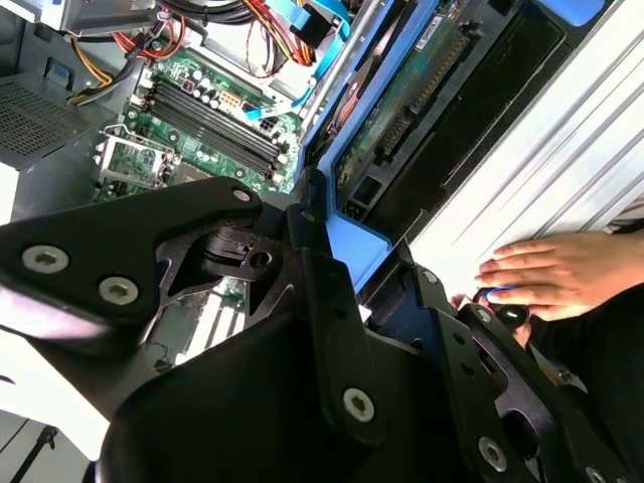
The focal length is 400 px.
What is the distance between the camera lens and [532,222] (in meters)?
0.46

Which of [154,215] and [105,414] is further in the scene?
[154,215]

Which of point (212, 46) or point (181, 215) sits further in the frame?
point (212, 46)

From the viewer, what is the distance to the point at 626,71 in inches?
14.81

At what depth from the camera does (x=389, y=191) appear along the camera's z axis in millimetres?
132

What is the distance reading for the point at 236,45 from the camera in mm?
367

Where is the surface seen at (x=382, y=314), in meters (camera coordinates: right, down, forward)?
(0.020, 0.024, 0.129)

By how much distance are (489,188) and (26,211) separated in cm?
44.4

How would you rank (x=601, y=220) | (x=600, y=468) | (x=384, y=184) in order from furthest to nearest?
(x=601, y=220), (x=384, y=184), (x=600, y=468)

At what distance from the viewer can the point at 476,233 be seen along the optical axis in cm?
47.4

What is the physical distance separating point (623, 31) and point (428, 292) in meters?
0.40

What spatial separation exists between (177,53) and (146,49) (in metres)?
0.03

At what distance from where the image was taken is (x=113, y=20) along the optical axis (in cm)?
27.1

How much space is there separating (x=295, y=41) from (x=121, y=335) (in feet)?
0.98

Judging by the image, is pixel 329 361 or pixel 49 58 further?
pixel 49 58

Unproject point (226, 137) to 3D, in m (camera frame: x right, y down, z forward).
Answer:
(-0.094, -0.102, 0.399)

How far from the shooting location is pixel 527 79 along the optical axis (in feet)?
0.36

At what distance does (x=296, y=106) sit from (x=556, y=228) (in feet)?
1.12

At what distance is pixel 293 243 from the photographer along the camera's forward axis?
10.3 centimetres

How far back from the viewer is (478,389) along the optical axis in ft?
0.27

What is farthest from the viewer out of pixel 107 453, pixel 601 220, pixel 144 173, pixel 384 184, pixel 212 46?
pixel 601 220

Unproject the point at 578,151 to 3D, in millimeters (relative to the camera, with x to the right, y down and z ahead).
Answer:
(272, -93, 417)

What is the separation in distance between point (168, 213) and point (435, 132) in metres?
0.08
